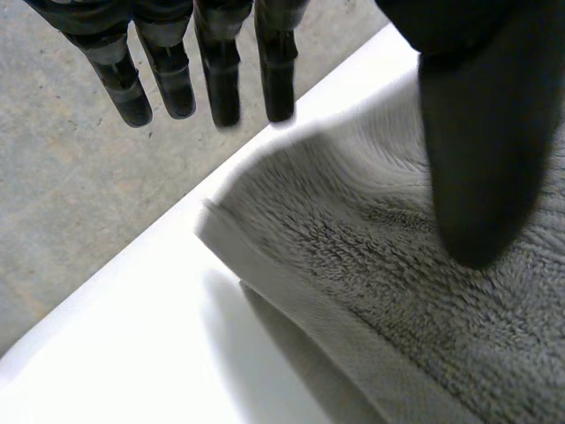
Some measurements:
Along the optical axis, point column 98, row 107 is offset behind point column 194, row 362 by 26 cm.
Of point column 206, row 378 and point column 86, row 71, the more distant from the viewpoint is point column 86, row 71.
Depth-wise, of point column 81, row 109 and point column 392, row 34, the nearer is point column 81, row 109.
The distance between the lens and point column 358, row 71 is 50 cm.
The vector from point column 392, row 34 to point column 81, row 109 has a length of 49 cm.
